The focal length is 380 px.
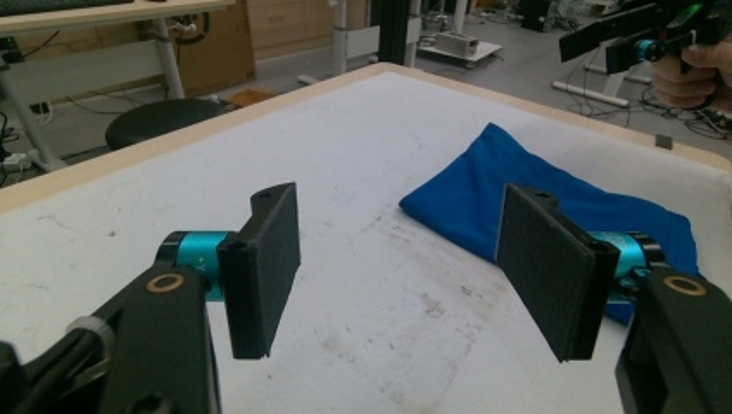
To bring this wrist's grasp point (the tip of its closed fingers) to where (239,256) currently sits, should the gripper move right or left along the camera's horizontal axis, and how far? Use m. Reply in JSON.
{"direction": "left", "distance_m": 0.035}

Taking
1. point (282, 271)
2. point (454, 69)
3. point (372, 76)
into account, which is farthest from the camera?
point (454, 69)

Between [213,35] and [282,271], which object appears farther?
[213,35]

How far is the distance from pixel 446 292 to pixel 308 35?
3.102 meters

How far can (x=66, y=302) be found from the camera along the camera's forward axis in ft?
0.814

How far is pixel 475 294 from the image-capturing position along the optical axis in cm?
27.3

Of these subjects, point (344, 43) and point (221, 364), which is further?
point (344, 43)

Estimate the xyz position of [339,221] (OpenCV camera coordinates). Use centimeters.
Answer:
(-2.4, 1.3, 33.0)

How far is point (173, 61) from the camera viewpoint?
5.549 ft

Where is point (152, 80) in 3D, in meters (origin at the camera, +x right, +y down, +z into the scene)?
(-1.256, -0.747, 2.189)

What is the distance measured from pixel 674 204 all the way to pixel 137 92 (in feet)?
8.368

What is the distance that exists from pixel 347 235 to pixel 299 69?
8.448 ft

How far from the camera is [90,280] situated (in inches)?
10.40

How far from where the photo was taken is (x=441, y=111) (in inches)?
21.36

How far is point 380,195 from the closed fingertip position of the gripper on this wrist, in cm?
25.4

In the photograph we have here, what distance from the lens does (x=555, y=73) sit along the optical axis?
9.362 ft

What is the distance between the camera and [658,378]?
6.8 cm

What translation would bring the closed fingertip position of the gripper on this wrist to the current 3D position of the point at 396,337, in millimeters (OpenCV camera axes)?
(9, 82, 129)

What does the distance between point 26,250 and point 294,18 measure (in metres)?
2.928

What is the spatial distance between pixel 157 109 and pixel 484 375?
1103mm

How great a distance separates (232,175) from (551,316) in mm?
351

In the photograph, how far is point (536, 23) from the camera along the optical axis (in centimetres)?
385.5

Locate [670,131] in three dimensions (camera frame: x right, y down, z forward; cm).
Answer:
(174.6, -43.1, 213.0)

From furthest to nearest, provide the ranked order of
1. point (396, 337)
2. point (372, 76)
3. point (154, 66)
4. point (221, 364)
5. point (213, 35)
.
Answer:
point (213, 35) > point (154, 66) > point (372, 76) > point (396, 337) > point (221, 364)

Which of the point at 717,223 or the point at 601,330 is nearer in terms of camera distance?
the point at 601,330

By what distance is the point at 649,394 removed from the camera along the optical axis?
0.223 ft

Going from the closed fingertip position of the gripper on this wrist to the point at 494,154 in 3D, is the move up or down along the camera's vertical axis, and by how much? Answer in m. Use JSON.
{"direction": "up", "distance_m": 0.059}
